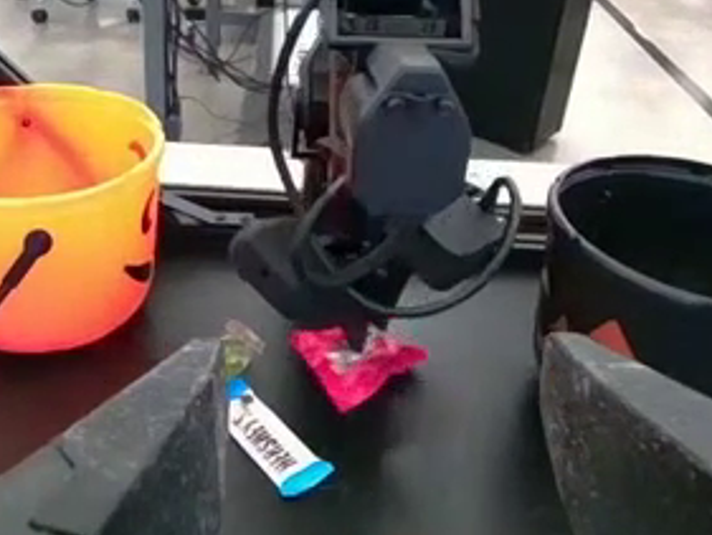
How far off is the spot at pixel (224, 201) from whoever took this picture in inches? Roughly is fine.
Roughly 28 inches
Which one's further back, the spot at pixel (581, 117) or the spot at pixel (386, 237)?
The spot at pixel (581, 117)
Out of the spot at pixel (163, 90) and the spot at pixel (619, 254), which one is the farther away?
The spot at pixel (163, 90)
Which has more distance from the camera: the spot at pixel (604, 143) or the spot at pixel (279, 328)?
The spot at pixel (604, 143)
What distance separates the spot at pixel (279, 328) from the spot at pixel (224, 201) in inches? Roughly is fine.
Roughly 6 inches
